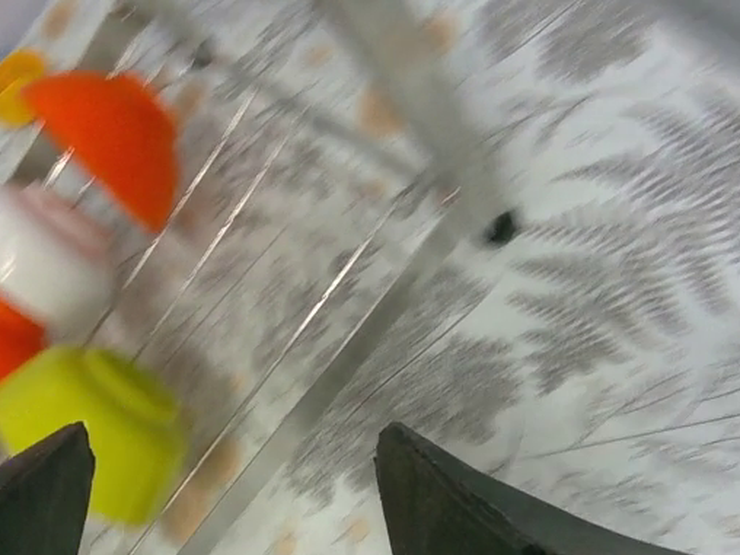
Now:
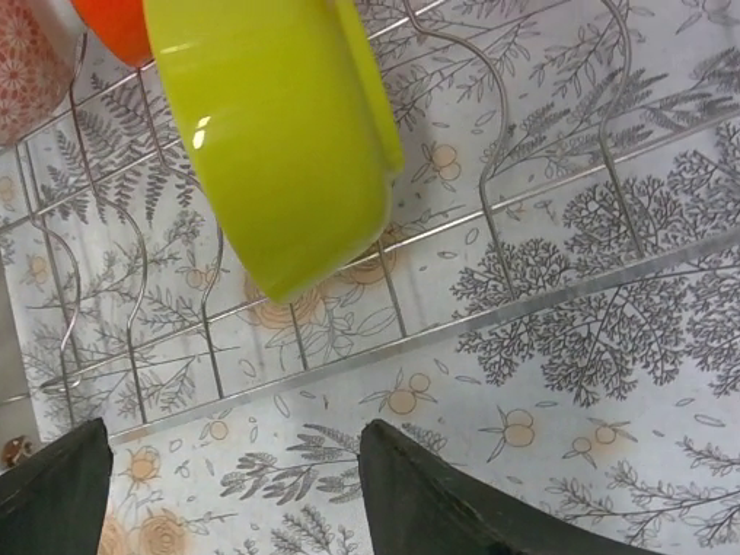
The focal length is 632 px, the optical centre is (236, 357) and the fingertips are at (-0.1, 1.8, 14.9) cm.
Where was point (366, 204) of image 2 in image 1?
[157, 457]
